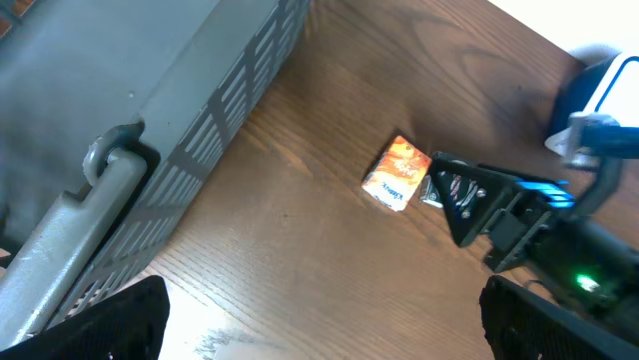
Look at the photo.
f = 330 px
(1) To reach the orange packet, which is stationary, would the grey basket @ (227, 54) move closer to the camera or farther from the camera?
Solution: farther
(2) Determine if the grey basket @ (227, 54) sits right or left of the orange packet in the picture.
Solution: left
(3) In this gripper camera view, is the orange packet too wide to fit between fingers that open to 9 cm?
Solution: No
(4) Which vertical direction in the frame gets the orange packet over to the grey basket @ (227, 54)?
Solution: up
